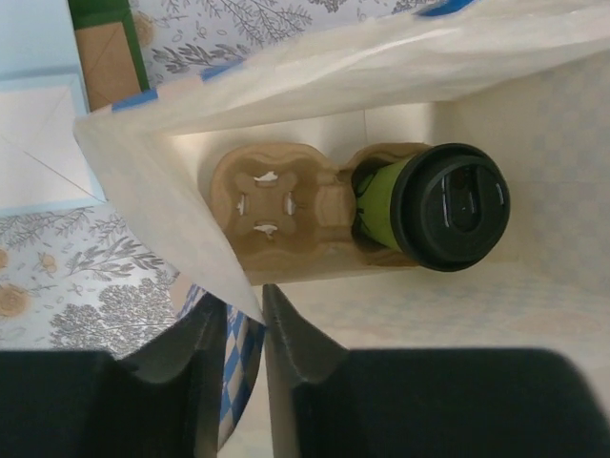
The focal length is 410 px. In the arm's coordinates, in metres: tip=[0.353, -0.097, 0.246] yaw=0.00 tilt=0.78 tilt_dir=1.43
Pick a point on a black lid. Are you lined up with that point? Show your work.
Black lid: pixel (451, 193)
Where the gripper would land if lowered straight down: (215, 227)
Gap right in the picture: about 0.149 m
Gap up in the picture: about 0.034 m
Picture right, in the arm's axes = (cos(yaw), sin(yaw)) = (cos(0.00), sin(0.00)) = (1.000, 0.000)
Picture up, in the arm's axes = (-sin(yaw), cos(yaw)) = (0.000, 1.000)
Move = gap right * picture right + gap up * picture up = 0.149 * (1.000, 0.000) + 0.034 * (0.000, 1.000) = (0.149, 0.034) m
New position = tip + move = (0.353, -0.097) + (0.149, 0.034) = (0.502, -0.063) m
Length of the move = sqrt(0.149^2 + 0.034^2) = 0.153 m
Lined up (within 0.02 m)? 0.153 >= 0.02, so no
